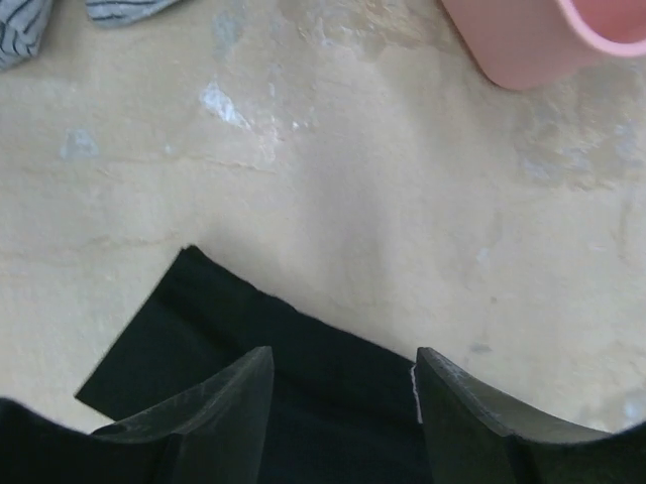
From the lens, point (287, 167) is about 23 centimeters away.
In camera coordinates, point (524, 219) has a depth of 24 centimeters.
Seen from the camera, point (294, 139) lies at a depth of 23 centimeters.
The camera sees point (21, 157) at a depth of 22 centimeters.
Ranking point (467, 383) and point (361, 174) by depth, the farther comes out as point (361, 174).
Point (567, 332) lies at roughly 25 centimeters from the camera.
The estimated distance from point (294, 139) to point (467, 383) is 16 centimeters.
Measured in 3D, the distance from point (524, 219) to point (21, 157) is 26 centimeters.
